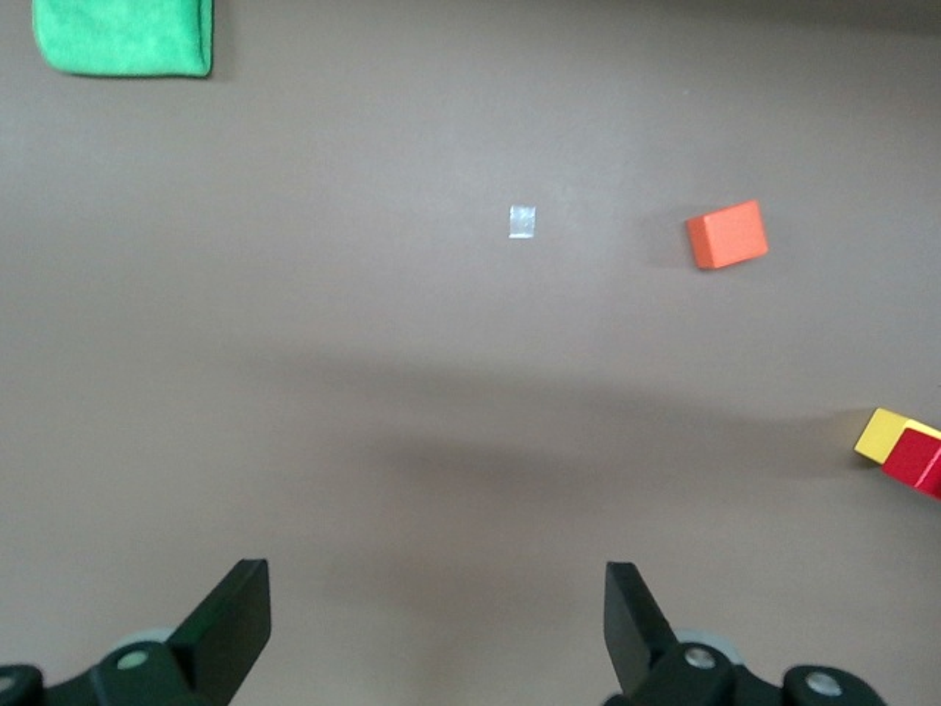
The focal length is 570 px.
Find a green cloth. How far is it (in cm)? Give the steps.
Position in the image: (96, 37)
Endpoints: (36, 38), (210, 38)
Apparent size = 210 - 36 = 174 px
True size ≈ 16.2 cm
Depth = focal length · true size / apparent size = 570 · 16.2 / 174 = 53.1 cm
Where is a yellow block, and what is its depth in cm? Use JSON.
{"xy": [887, 425], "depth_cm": 55.7}
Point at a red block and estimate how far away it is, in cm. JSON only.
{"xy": [913, 462], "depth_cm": 50.7}
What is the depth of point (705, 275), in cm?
56.5
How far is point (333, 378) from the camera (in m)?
0.598
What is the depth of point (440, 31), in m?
0.536
